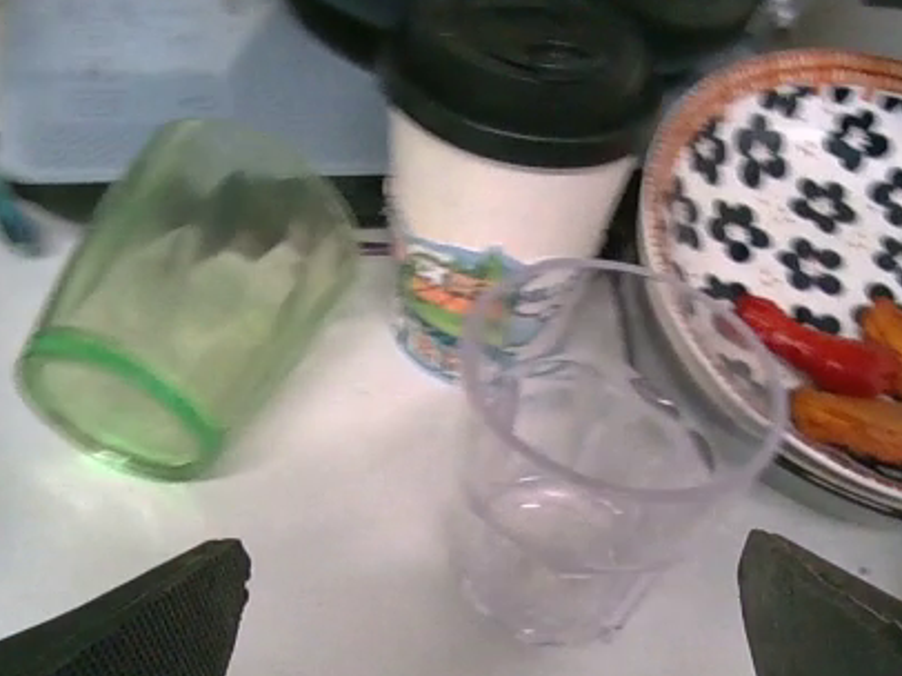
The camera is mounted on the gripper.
Should the hand be moved left or right to match up with the patterned plate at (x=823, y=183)? Use a full sentence. -> The lateral correction needed for the patterned plate is to the right.
How far should the end effector advance along its axis to be level with the patterned plate in m? Use a full sentence. -> Along where the gripper points, the separation between its tips and the patterned plate is 0.241 meters.
